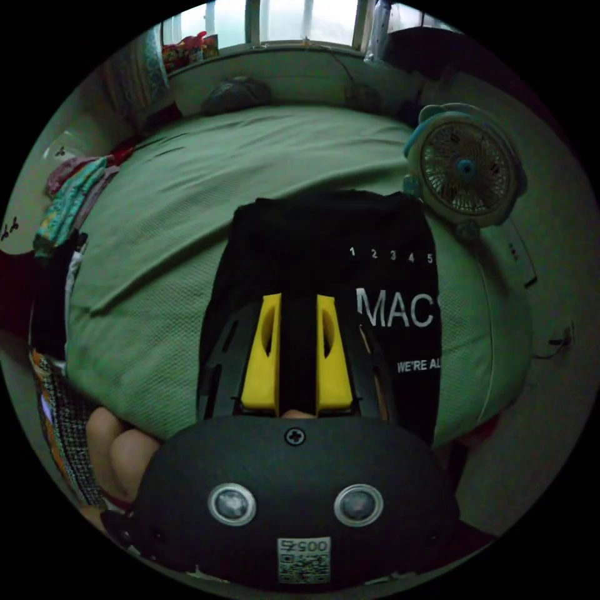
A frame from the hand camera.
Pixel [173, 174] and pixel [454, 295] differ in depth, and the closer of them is pixel [454, 295].
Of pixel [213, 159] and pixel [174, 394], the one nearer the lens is pixel [174, 394].
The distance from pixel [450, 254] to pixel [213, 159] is 26.1 inches.
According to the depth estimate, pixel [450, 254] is 11.2 inches from the camera.
